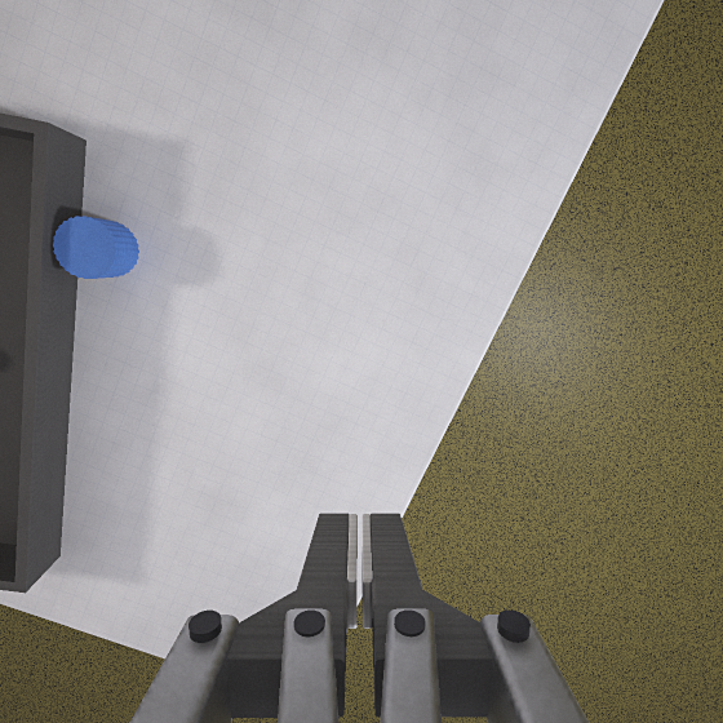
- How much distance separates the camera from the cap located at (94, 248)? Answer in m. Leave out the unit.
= 0.256
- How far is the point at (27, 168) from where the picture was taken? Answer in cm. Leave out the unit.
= 27.1
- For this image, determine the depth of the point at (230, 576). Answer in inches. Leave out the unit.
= 13.1
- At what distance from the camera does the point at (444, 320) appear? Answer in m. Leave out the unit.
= 0.302
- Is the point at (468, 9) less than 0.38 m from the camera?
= Yes.
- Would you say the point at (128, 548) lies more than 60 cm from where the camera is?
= No.
